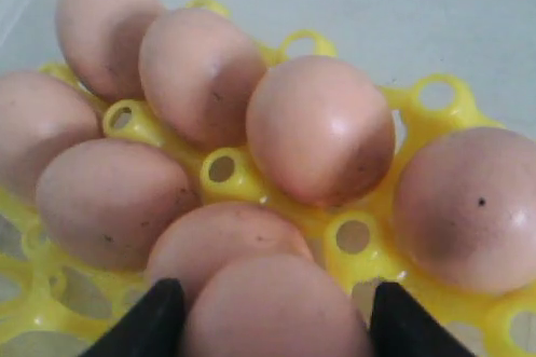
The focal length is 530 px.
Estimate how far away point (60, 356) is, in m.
0.213
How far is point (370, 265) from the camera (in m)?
0.149
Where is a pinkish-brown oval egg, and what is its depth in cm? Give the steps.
Location: (319, 119)
Edges: (266, 76), (374, 185)
Apparent span = sqrt((374 - 266)**2 + (185 - 76)**2) = 153 px
Physical span ~ 4.5 cm
Depth = focal length * physical span / apparent span = 530 * 4.5 / 153 = 15.6 cm
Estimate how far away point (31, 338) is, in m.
0.210
